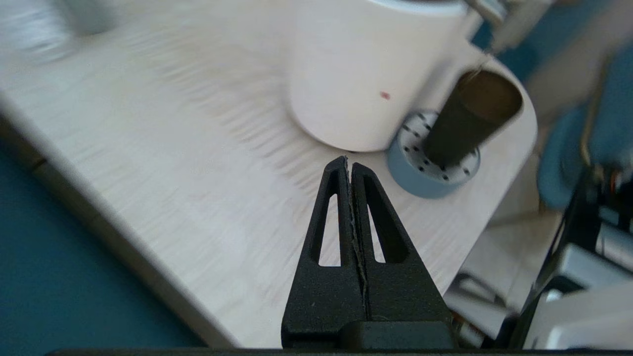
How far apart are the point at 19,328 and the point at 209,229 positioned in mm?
508

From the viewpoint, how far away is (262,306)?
0.38 m

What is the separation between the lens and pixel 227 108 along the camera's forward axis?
512 millimetres

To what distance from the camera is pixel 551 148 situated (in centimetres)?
103.1

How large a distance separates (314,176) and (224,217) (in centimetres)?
13.7

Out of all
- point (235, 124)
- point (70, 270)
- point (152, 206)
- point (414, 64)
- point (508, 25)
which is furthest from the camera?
point (70, 270)

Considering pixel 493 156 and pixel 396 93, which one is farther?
pixel 493 156

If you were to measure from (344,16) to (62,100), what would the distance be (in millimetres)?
457

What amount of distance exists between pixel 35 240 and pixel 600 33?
5.588ft

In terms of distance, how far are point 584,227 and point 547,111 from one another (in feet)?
3.48

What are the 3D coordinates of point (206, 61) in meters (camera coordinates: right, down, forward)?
(-0.193, -0.207, 0.556)

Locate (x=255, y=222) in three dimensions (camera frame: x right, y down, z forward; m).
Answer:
(-0.083, 0.056, 0.429)

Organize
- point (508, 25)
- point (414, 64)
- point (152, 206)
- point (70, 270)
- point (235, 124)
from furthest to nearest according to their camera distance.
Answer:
point (70, 270) > point (235, 124) > point (152, 206) > point (414, 64) > point (508, 25)

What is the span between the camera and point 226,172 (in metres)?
0.46

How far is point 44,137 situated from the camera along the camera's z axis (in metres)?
0.46

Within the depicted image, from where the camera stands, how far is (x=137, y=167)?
1.473 ft

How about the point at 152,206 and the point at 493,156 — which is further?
the point at 493,156

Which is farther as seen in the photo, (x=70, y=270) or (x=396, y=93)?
(x=70, y=270)

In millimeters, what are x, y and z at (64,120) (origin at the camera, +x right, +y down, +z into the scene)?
(-375, -88, 473)

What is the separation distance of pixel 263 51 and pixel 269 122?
0.16 m

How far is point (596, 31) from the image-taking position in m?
1.08

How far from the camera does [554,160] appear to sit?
101.5 cm

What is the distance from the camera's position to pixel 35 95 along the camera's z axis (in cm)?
48.9
